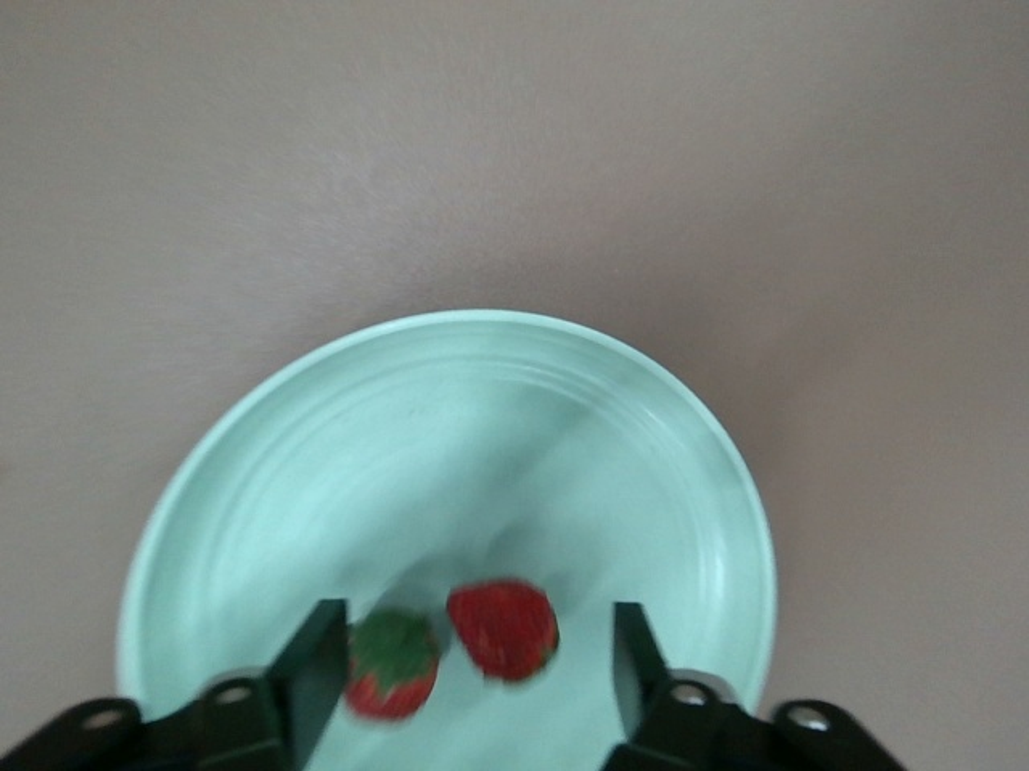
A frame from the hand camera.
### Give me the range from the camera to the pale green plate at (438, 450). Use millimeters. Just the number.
205

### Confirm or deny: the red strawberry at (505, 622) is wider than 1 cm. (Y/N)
Y

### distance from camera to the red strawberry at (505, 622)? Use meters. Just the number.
0.183

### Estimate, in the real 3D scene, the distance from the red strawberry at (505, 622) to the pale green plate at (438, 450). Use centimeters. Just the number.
5.8

